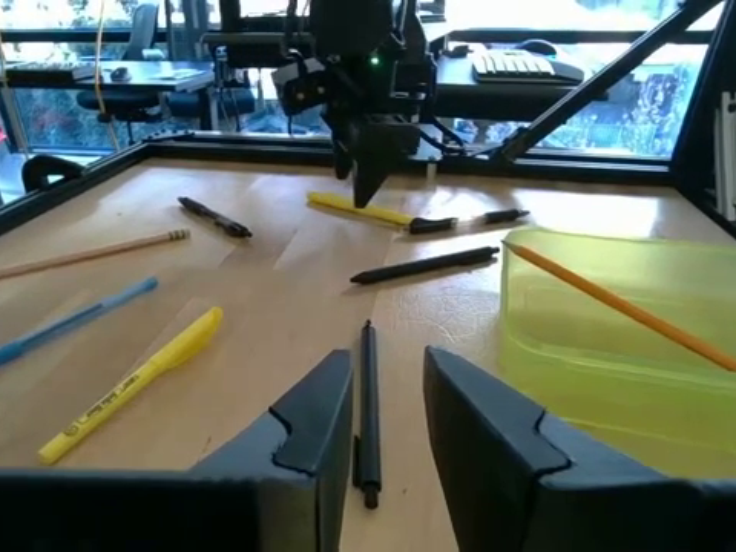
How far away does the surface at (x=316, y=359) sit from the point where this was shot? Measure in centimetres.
The camera is 32 centimetres from the surface at (x=316, y=359).

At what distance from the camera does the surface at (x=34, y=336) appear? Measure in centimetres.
It's roughly 32 centimetres from the lens.

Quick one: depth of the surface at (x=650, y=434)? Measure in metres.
Approximately 0.28 metres.

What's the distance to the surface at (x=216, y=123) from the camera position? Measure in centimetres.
The camera is 231 centimetres from the surface at (x=216, y=123).

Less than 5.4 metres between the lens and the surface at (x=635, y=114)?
yes

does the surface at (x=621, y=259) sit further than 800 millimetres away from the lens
no

